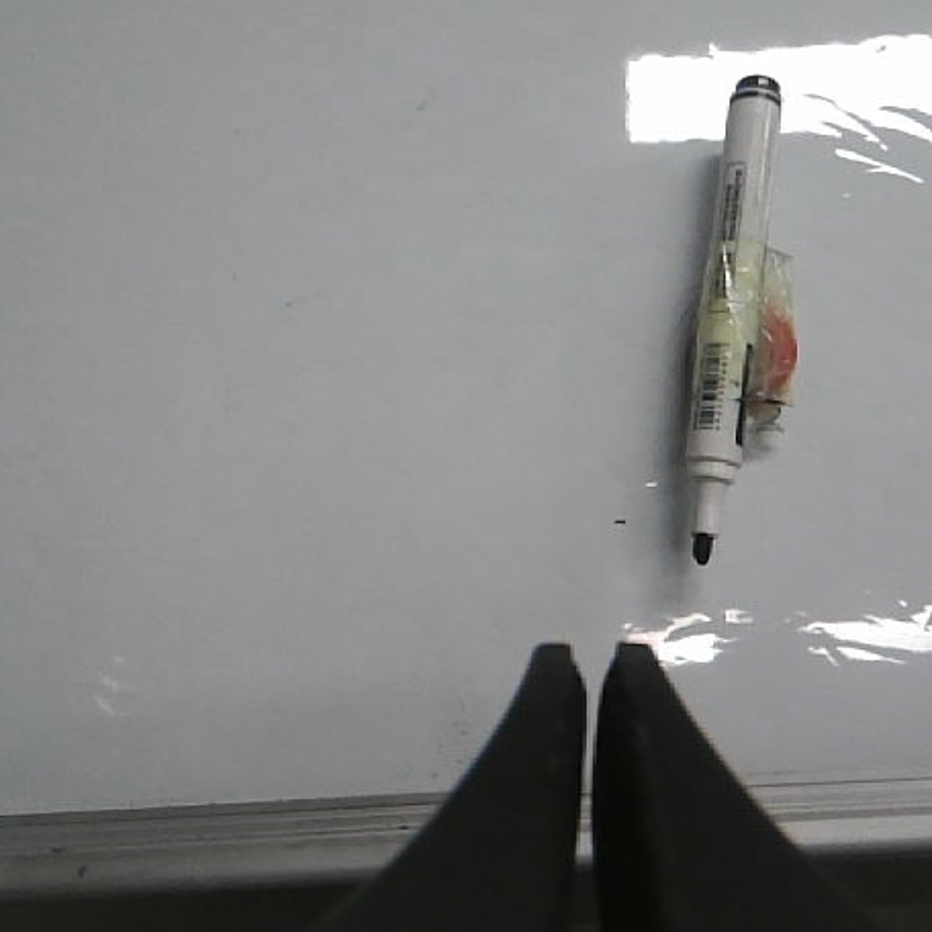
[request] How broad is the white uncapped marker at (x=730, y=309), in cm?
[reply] ~1.6 cm.
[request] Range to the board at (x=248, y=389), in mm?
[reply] ~277 mm.
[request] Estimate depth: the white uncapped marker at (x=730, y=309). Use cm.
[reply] ~26.3 cm.
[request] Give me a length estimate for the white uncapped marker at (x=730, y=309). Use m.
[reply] ~0.132 m.
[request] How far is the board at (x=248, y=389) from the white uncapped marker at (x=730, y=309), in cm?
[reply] ~13.3 cm.
